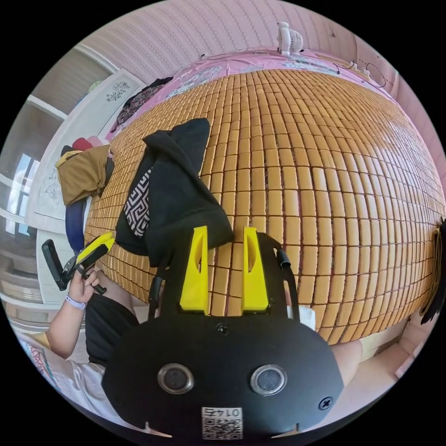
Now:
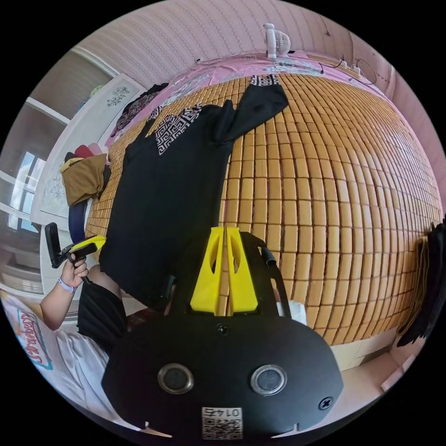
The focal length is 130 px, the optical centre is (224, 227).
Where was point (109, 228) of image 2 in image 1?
[115, 228]
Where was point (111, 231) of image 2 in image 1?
[119, 233]
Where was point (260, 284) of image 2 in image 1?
on the gripper
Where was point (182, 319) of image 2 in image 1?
on the gripper
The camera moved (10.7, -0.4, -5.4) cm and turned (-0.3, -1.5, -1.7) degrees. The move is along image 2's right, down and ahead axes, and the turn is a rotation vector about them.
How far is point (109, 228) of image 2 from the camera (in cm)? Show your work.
In image 1: (115, 228)
Lens distortion: too large to triangulate
Depth ≈ 34.2 cm
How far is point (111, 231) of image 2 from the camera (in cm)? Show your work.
In image 1: (119, 233)
Lens distortion: too large to triangulate
Depth ≈ 33.3 cm
